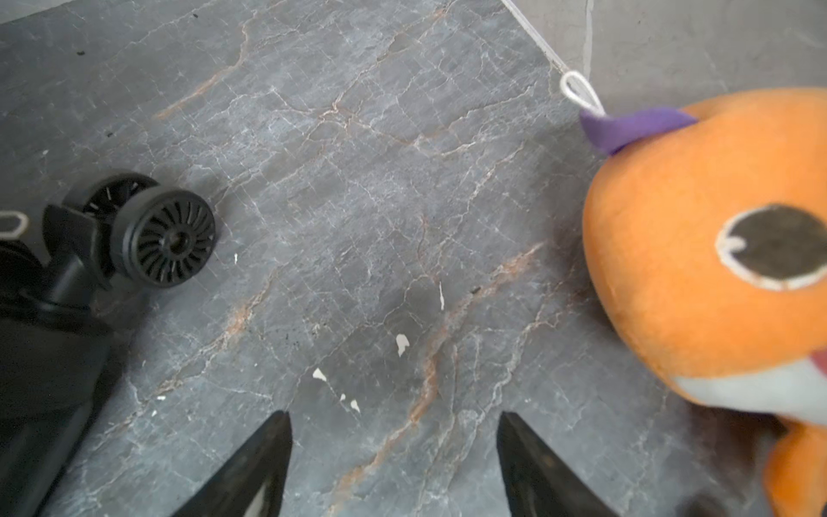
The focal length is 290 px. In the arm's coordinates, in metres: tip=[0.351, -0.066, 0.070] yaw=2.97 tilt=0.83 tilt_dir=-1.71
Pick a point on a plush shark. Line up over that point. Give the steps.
Plush shark: pixel (716, 250)
Where the gripper would land: (406, 407)
Gap right in the image ≈ 0.103 m
Gap up in the image ≈ 0.050 m
Image right, in the arm's axes = (cos(yaw), sin(yaw)) = (cos(2.97), sin(2.97)) = (-0.985, 0.171)
Image up, in the arm's axes = (-sin(yaw), cos(yaw)) = (-0.171, -0.985)
Move = gap right × image right + gap up × image up = 0.103 × (-0.985, 0.171) + 0.050 × (-0.171, -0.985) = (-0.110, -0.032) m
New position = tip + move = (0.351, -0.066) + (-0.110, -0.032) = (0.241, -0.098) m
Distance to move = √((-0.110)² + (-0.032)²) = 0.115 m
Lined up before moving (within 0.02 m)? 0.115 ≥ 0.02, so no
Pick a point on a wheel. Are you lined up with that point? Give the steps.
Wheel: pixel (164, 237)
Where the gripper would land: (406, 407)
Gap right in the image ≈ -0.123 m
Gap up in the image ≈ 0.075 m
Image right, in the arm's axes = (cos(yaw), sin(yaw)) = (cos(2.97), sin(2.97)) = (-0.985, 0.171)
Image up, in the arm's axes = (-sin(yaw), cos(yaw)) = (-0.171, -0.985)
Move = gap right × image right + gap up × image up = -0.123 × (-0.985, 0.171) + 0.075 × (-0.171, -0.985) = (0.108, -0.095) m
New position = tip + move = (0.351, -0.066) + (0.108, -0.095) = (0.459, -0.161) m
Distance to move = √(0.108² + (-0.095)²) = 0.144 m
Lined up (within 0.02 m)? 0.144 ≥ 0.02, so no
